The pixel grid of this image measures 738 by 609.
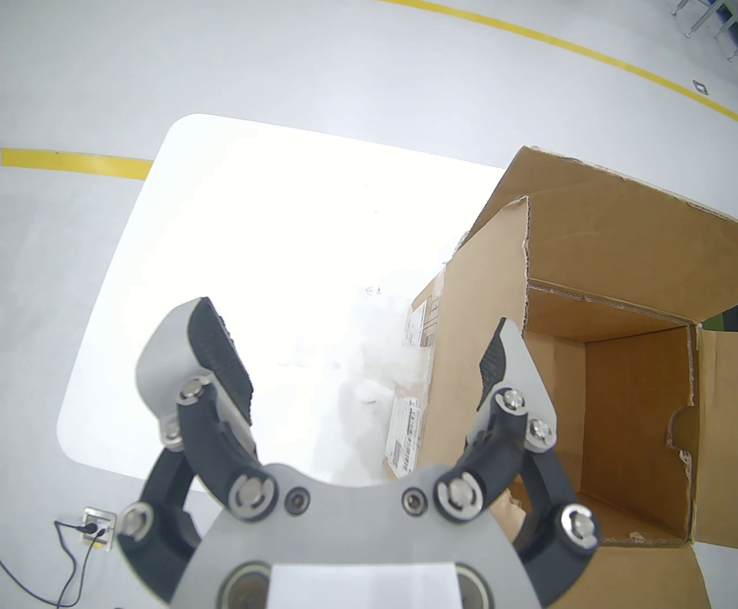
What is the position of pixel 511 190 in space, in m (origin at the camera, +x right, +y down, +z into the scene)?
(0.112, -0.086, 0.199)

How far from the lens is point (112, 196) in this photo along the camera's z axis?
109.7 centimetres

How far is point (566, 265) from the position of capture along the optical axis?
0.255 m

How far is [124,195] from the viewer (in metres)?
1.103

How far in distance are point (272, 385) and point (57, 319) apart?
1161 mm

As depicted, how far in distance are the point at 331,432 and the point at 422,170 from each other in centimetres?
46.1

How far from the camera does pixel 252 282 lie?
0.421 metres

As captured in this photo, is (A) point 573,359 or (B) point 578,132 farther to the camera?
(B) point 578,132

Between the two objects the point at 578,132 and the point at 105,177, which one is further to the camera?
the point at 578,132

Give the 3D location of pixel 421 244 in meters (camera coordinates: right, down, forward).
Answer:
(0.103, -0.106, 0.458)

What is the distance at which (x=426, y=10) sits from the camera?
1.526 meters

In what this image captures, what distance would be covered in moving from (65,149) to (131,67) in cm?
54.6

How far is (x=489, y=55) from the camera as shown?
1.474 m

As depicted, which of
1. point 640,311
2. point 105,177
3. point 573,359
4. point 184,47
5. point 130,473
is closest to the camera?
point 640,311

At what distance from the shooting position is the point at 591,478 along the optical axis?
0.367 m

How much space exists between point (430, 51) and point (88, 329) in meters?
1.952

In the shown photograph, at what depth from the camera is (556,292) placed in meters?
0.286

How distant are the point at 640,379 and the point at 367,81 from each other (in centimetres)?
163.3

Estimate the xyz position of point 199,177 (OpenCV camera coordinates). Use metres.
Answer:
(-0.272, -0.221, 0.457)

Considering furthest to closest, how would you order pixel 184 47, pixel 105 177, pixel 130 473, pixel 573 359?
pixel 184 47
pixel 105 177
pixel 573 359
pixel 130 473

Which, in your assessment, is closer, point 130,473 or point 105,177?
point 130,473

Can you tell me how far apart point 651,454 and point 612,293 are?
0.208m

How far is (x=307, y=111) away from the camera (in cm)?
127.2
